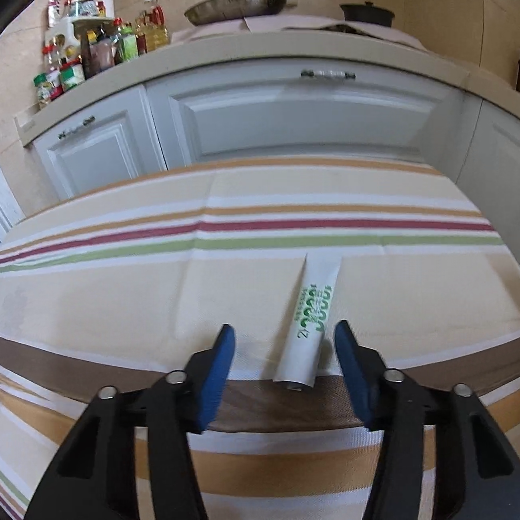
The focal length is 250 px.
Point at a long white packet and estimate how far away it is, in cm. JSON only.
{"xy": [297, 367], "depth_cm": 10.6}
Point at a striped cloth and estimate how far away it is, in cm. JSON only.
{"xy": [106, 287], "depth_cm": 15.1}
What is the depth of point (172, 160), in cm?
51.9
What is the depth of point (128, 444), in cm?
5.1
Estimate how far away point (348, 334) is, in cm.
10.4
